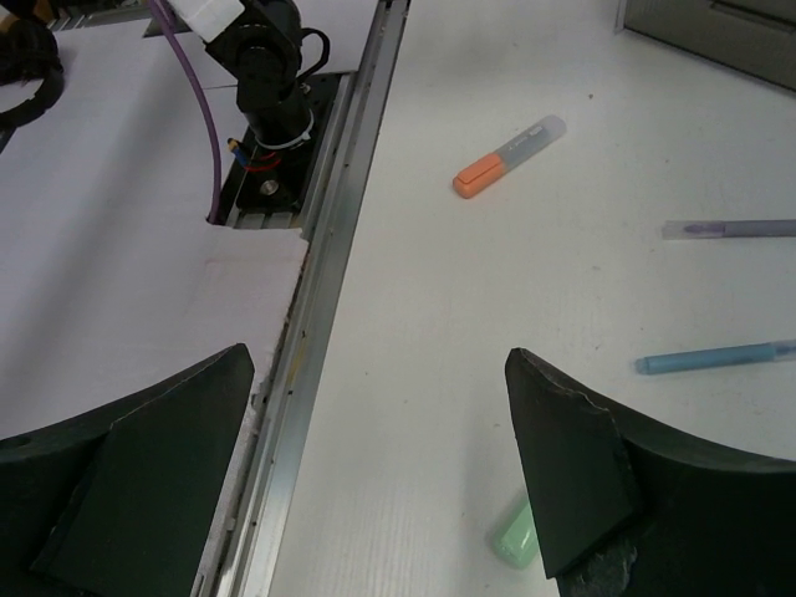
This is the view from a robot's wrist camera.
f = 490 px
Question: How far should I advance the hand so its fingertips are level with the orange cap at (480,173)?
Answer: 0.275 metres

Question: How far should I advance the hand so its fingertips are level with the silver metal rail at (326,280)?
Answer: 0.208 metres

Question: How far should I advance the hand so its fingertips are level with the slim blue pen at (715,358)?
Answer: 0.090 metres

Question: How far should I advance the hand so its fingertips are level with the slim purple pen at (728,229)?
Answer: 0.189 metres

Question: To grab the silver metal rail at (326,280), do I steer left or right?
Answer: left

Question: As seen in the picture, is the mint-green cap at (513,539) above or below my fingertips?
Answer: below

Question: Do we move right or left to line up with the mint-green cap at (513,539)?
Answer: right

